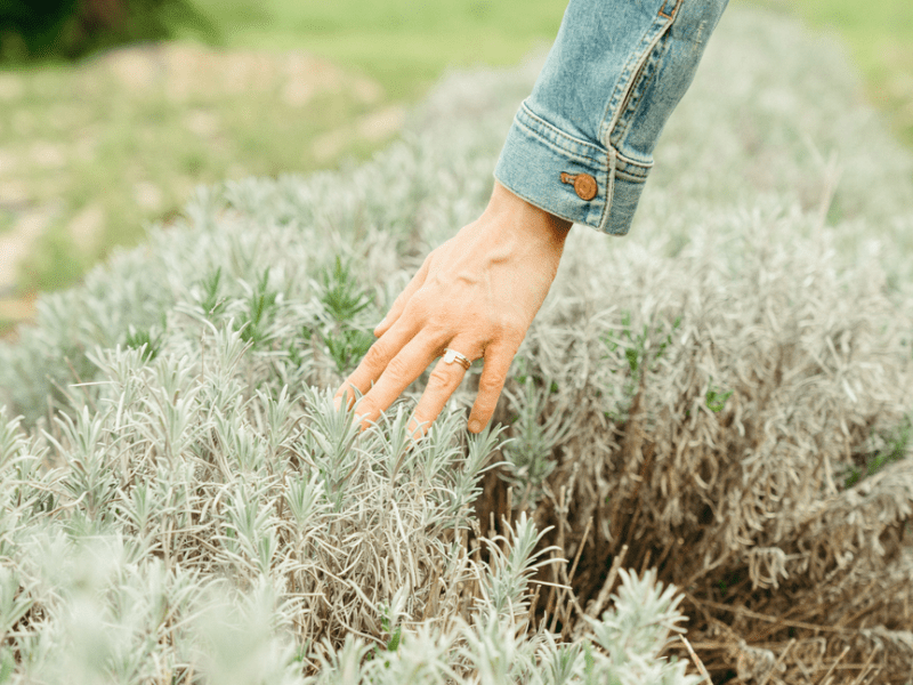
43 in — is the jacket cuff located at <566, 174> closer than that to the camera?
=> yes
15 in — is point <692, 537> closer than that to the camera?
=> no
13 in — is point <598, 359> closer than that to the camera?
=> no
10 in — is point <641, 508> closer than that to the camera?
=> no
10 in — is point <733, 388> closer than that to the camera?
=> no
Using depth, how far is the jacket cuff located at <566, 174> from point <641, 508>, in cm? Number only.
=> 27.6
